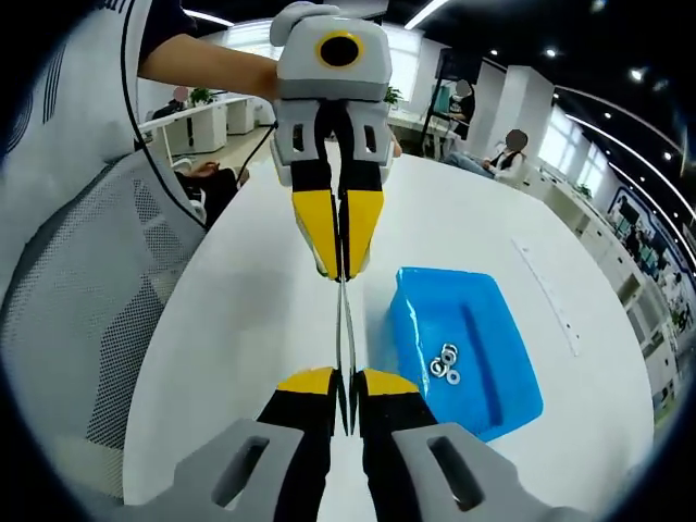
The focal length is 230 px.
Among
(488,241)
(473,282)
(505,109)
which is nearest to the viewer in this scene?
(473,282)

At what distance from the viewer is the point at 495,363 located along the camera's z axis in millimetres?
190

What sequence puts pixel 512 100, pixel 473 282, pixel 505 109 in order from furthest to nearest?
pixel 505 109, pixel 512 100, pixel 473 282

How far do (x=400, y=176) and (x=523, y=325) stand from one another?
17.56 inches

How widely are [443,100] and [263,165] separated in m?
1.705

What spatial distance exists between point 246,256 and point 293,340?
0.131 meters

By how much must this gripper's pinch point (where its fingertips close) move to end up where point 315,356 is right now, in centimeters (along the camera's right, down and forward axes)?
(-3.4, 1.9, 6.8)

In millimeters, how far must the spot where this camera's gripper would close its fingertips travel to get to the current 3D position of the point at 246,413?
105

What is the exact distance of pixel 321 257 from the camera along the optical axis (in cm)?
11.4

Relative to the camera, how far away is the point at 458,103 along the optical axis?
1.415 m

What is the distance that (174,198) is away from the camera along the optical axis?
0.737 ft

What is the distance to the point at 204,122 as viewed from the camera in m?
2.244

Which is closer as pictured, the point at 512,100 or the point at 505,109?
the point at 512,100

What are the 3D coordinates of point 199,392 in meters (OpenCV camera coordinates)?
(-0.128, 0.107, 0.143)

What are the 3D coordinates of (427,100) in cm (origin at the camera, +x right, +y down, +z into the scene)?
(142.1, -301.7, 321.9)

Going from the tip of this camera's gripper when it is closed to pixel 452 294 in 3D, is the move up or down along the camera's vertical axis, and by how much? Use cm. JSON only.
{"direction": "up", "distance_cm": 3.0}

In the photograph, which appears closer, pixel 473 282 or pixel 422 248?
pixel 473 282

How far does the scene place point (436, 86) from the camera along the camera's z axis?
1345 mm

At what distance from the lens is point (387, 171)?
0.133 metres

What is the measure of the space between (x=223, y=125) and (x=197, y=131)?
1.366 feet

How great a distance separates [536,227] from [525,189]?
10.225 ft

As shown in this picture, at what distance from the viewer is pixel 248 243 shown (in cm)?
28.4

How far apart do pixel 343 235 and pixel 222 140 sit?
3683 millimetres

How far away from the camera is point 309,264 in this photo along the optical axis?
27.3 cm

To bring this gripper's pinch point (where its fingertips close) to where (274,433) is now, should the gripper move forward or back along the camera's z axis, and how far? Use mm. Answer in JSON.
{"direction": "back", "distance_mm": 73}

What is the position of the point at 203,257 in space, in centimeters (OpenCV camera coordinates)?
(-18.7, -1.2, 25.2)

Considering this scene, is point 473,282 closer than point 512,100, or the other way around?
point 473,282
